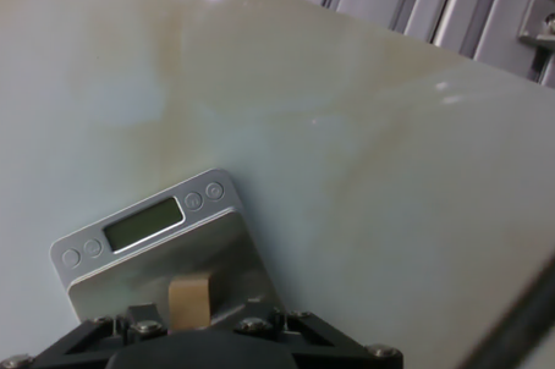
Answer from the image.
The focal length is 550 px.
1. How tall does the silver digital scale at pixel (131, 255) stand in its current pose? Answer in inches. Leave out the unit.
0.6
